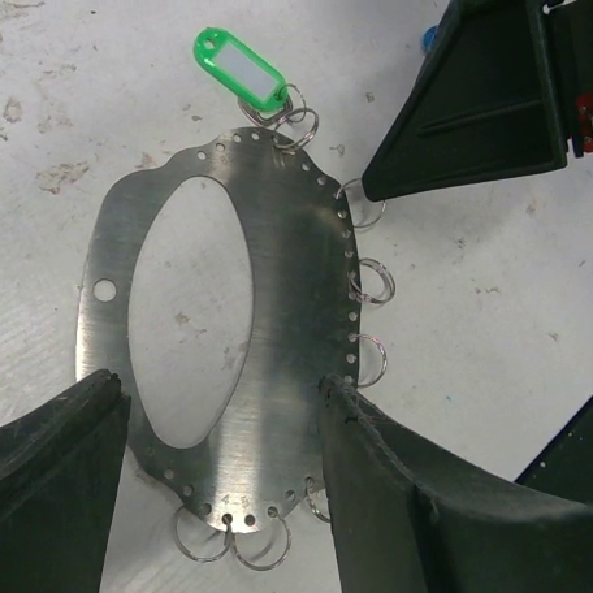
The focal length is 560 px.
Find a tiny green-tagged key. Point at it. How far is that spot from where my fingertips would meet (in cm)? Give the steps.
Where the fingertips would meet: pixel (218, 383), depth ≈ 14.9 cm
Tiny green-tagged key: pixel (226, 57), depth ≈ 25.9 cm
Forward = object depth - fingertip depth = 25.9 - 14.9 = 11.0 cm
Right of the fingertips ≈ 0.0 cm
Down from the fingertips ≈ -13.8 cm
Straight-line distance = √(forward² + right² + down²) = √(11.0² + 0.0² + (-13.8)²) = 17.6 cm
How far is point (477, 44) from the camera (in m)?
0.199
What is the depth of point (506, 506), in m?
0.063
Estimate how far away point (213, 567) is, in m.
0.215
